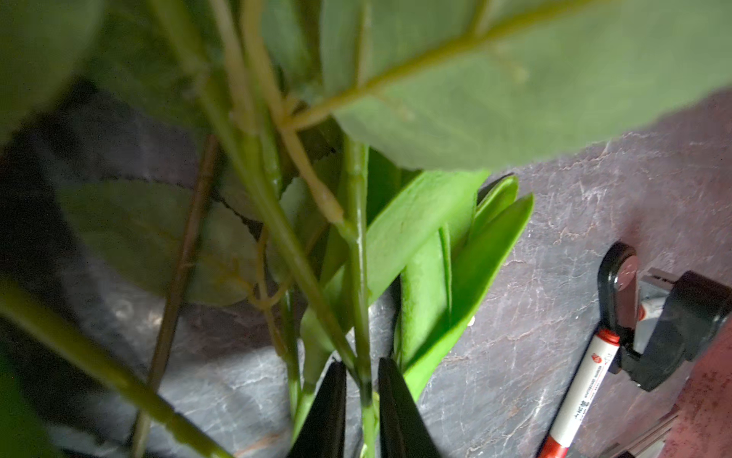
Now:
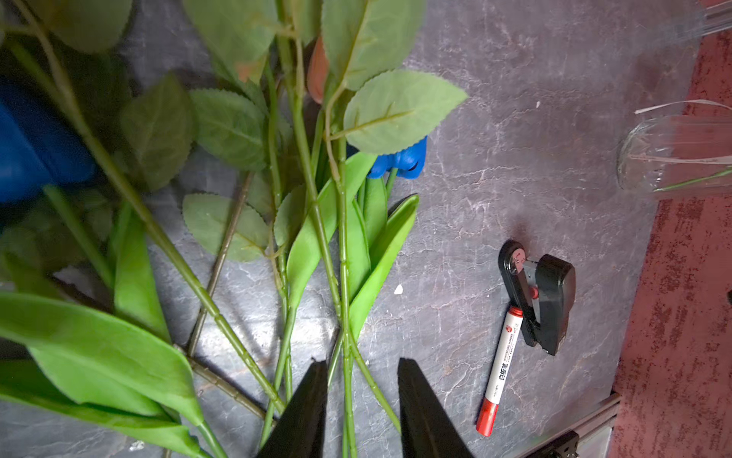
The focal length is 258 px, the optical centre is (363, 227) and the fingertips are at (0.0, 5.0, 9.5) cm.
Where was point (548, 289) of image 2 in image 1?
[684, 323]
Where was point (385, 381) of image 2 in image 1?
[437, 435]
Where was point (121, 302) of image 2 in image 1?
out of view
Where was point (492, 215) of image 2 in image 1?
[605, 208]
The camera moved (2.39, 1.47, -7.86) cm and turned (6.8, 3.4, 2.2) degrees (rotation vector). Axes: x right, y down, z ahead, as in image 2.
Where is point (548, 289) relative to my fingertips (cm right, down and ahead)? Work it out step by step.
Match in image 1: (684, 323)
Lens distortion: small
Corrected for the turn = (684, 323) rotated by (-6.8, -3.4, -2.2) degrees = (665, 339)
Disparity in x = 665 − 548 = 117 px
Pixels from centre = 665 − 363 = 302 px
Depth = (focal length × move right − pixels from centre × move ahead) / disparity = (258 × 2.39 − 302 × (-7.86)) / 117 = (616.62 − (-2373.72)) / 117 = 2990.34 / 117 = 25.6 cm
Right of the camera ≈ 18.4 cm
Down from the camera ≈ 5.8 cm
From the fingertips = (right, down, depth) − fingertips = (18.4, 5.8, 25.6) − (0.0, 5.0, 9.5) = (18.4, 0.8, 16.1) cm
Is that point where the fingertips would close? no
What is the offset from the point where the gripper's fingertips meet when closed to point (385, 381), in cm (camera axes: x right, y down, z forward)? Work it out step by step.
Match in image 1: (437, 435)
Lens distortion: small
Corrected for the turn = (437, 435) rotated by (-6.8, -3.4, -2.2) degrees = (437, 484)
Disparity in y = 484 − 381 = 103 px
Pixels from centre = 484 − 227 = 257 px
Depth = (focal length × move down − pixels from centre × move ahead) / disparity = (258 × 1.47 − 257 × (-7.86)) / 103 = (379.26 − (-2020.02)) / 103 = 2399.28 / 103 = 23.3 cm
Right of the camera ≈ 2.0 cm
Down from the camera ≈ 13.0 cm
From the fingertips = (right, down, depth) − fingertips = (2.0, 13.0, 23.3) − (0.0, 5.0, 9.5) = (2.0, 8.0, 13.8) cm
Is that point where the fingertips would close? no
